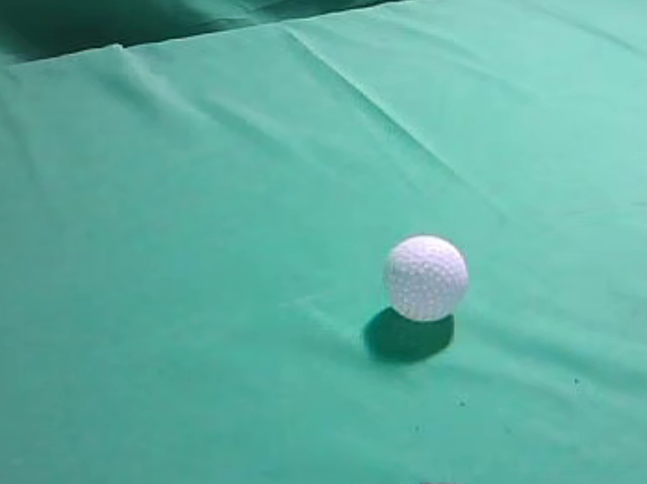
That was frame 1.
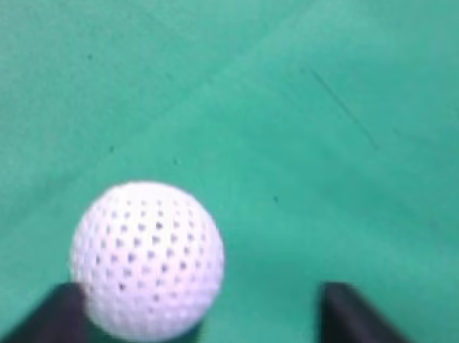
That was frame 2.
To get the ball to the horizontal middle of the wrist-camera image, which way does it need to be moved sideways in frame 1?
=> Left.
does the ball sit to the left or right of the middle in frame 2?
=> Left.
